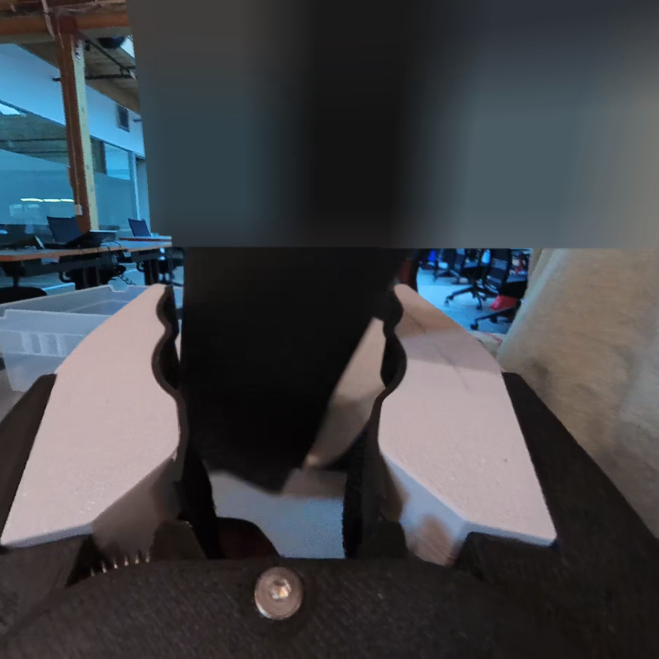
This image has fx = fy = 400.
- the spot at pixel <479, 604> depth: 5.2 centimeters
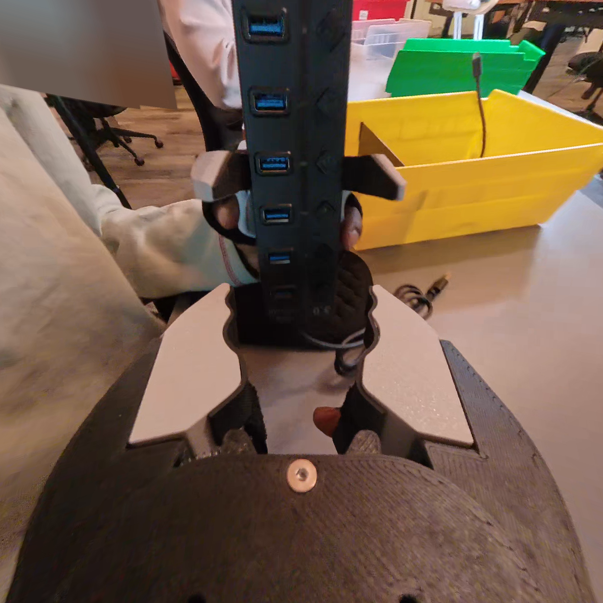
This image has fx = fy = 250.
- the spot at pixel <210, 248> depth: 24.1 centimeters
